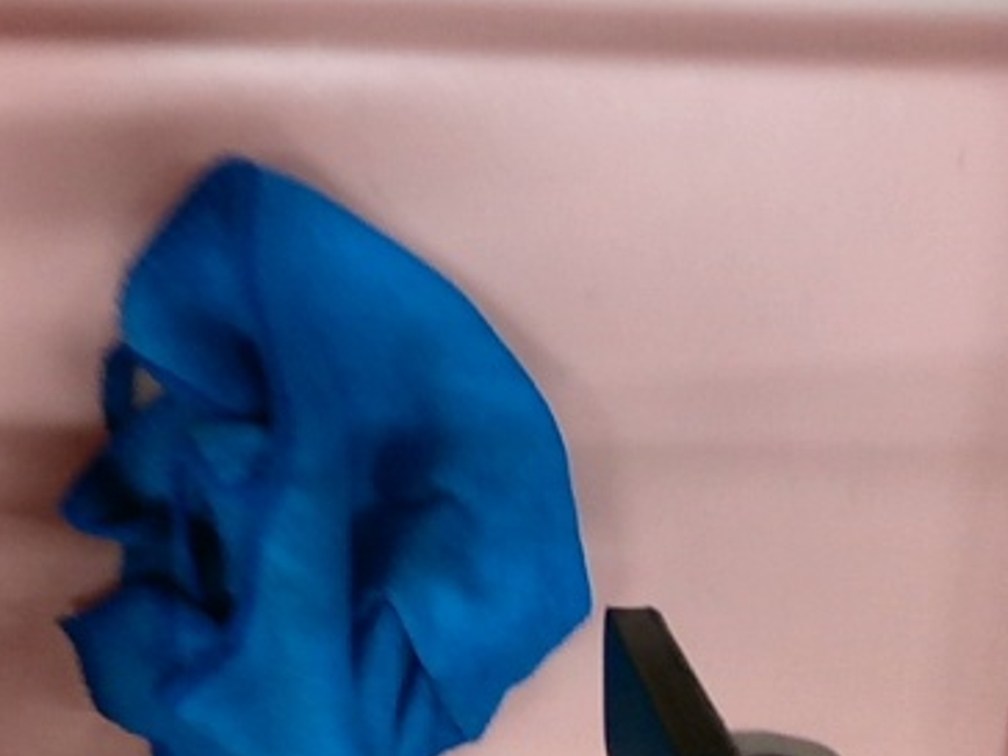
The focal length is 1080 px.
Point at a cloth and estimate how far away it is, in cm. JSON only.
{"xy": [330, 486], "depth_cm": 23.2}
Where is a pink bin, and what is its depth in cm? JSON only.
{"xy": [854, 261], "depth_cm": 26.9}
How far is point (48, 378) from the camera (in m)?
0.27
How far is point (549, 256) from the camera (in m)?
0.27
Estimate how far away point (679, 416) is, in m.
0.28
